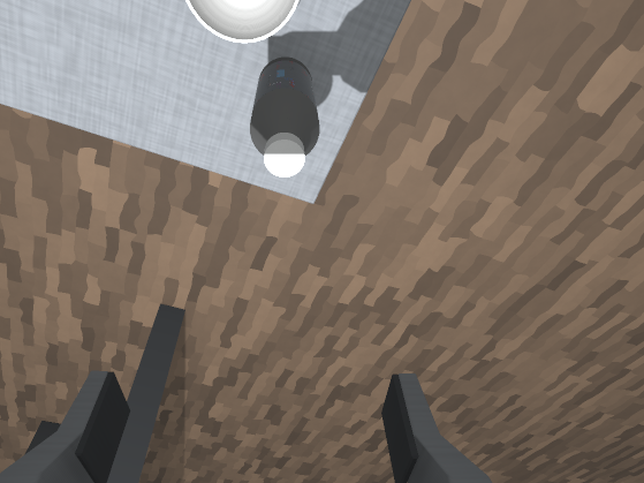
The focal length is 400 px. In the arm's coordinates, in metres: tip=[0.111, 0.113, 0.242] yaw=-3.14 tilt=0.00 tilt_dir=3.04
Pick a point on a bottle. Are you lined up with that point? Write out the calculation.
Bottle: at (285, 117)
Spot straight below the gripper: (272, 149)
Gap right in the image ≈ 0.010 m
Gap up in the image ≈ 0.011 m
Image right, in the arm's axes = (cos(yaw), sin(yaw)) = (cos(-3.14), sin(-3.14)) = (-1.000, -0.002)
Image up, in the arm's axes = (-sin(yaw), cos(yaw)) = (0.002, -1.000)
Move = gap right * image right + gap up * image up = 0.010 * (-1.000, -0.002) + 0.011 * (0.002, -1.000) = (-0.010, -0.011) m
New position = tip + move = (0.111, 0.113) + (-0.010, -0.011) = (0.101, 0.102) m
Length of the move = sqrt((-0.010)^2 + (-0.011)^2) = 0.015 m
Lined up (within 0.02 m)? 0.015 < 0.02, so yes
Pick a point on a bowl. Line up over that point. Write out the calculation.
Bowl: at (242, 0)
Spot straight below the gripper: (272, 149)
Gap right in the image ≈ -0.032 m
Gap up in the image ≈ 0.071 m
Image right, in the arm's axes = (cos(yaw), sin(yaw)) = (cos(-3.14), sin(-3.14)) = (-1.000, -0.002)
Image up, in the arm's axes = (-sin(yaw), cos(yaw)) = (0.002, -1.000)
Move = gap right * image right + gap up * image up = -0.032 * (-1.000, -0.002) + 0.071 * (0.002, -1.000) = (0.032, -0.071) m
New position = tip + move = (0.111, 0.113) + (0.032, -0.071) = (0.143, 0.042) m
Length of the move = sqrt(0.032^2 + (-0.071)^2) = 0.078 m
Lined up to begin with (within 0.02 m)? 0.078 >= 0.02, so no
